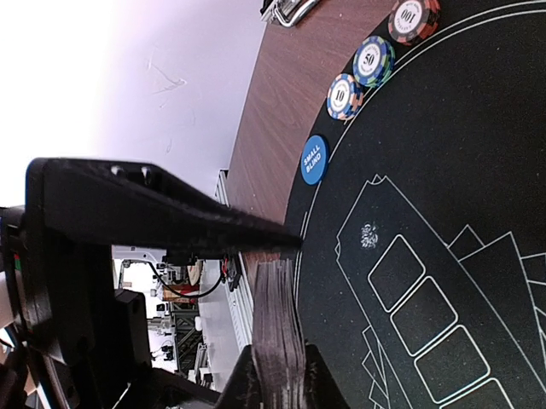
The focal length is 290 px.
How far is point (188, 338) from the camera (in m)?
3.30
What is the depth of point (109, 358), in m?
0.10
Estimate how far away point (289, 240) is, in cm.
8.8
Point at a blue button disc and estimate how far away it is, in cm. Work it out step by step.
Position in the image: (314, 159)
Edges: (309, 185), (319, 136)
Apparent size = sqrt((319 - 309)^2 + (185 - 136)^2) = 50 px
Real size ≈ 4.9 cm
Distance from the camera = focal length * real size / apparent size = 290 * 4.9 / 50 = 28.4 cm
